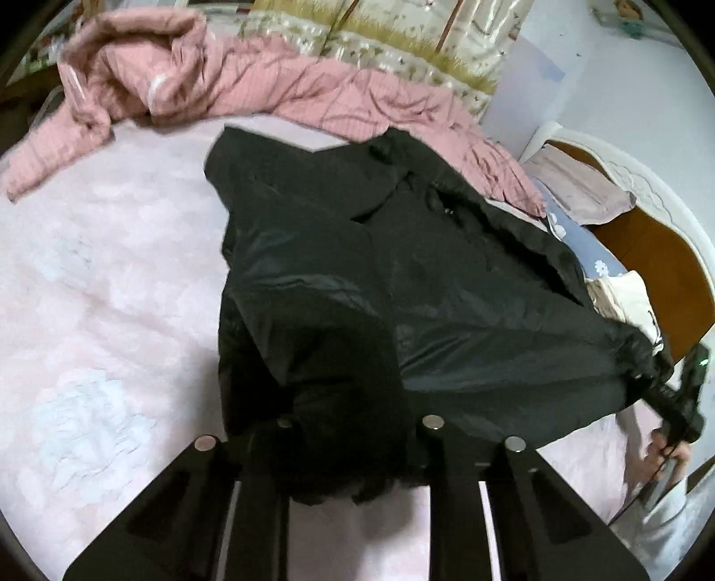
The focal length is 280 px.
Give me the range from the camera to point <295, 346>. Answer in millimetres.
Answer: 97 mm
Give me the range from the camera to point <333, 521>. Answer in millimetres.
Answer: 103 mm
Give me the range from the camera to point <321, 121>. Answer in millimetres.
Answer: 496 mm
Give me the range from the camera to point <144, 444>. Answer in millimetres.
Answer: 91 mm
Give me the range from the camera to point <454, 397>. Answer in millimetres.
Answer: 158 mm
Give me the range from the camera to point <455, 398>. Answer in millimetres.
Answer: 157 mm
Judging from the image, how far is point <454, 397> from point <295, 346> in millimetres?
Answer: 114 mm
Estimate depth: point <515, 204>. Answer in millimetres.
Answer: 660 mm
